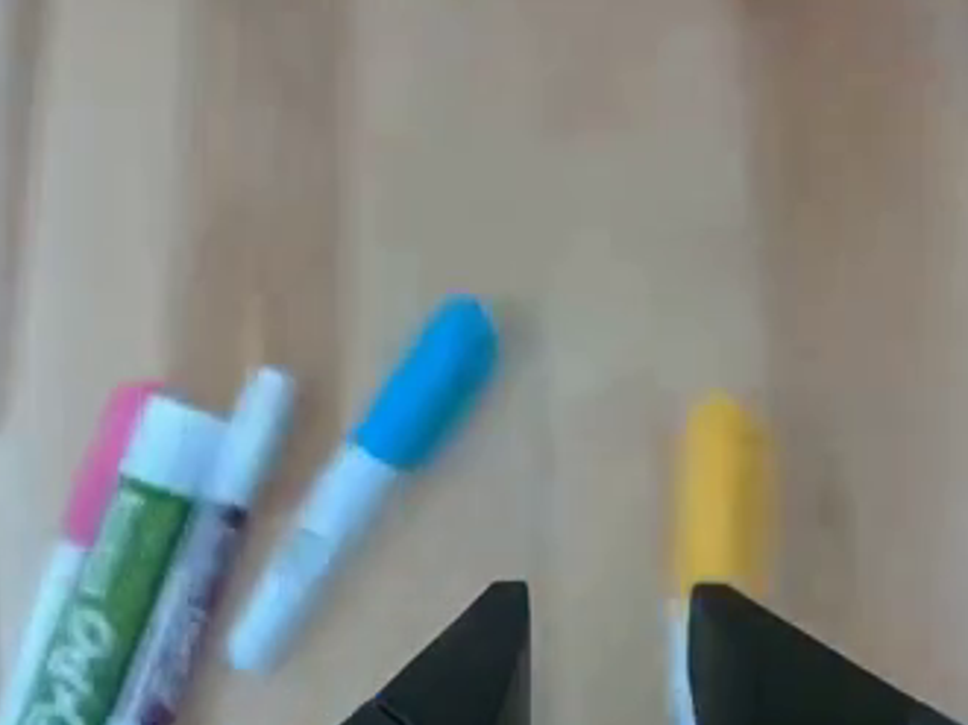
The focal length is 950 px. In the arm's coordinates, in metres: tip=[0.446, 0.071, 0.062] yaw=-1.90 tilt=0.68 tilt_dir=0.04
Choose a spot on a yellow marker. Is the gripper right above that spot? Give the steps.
Yellow marker: pixel (720, 500)
Going straight down, the gripper lands at: (681, 650)
Offset right in the picture: about 0.009 m
Offset up in the picture: about 0.025 m
Picture right, in the arm's axes = (cos(yaw), sin(yaw)) = (cos(-1.90), sin(-1.90)) = (-0.323, -0.946)
Picture up, in the arm's axes = (-sin(yaw), cos(yaw)) = (0.946, -0.323)
Move = offset right * picture right + offset up * picture up = 0.009 * (-0.323, -0.946) + 0.025 * (0.946, -0.323) = (0.021, -0.017) m
New position = tip + move = (0.446, 0.071) + (0.021, -0.017) = (0.467, 0.054) m
Distance to move = sqrt(0.021^2 + (-0.017)^2) = 0.027 m
Lined up (within 0.02 m)? 0.027 >= 0.02, so no
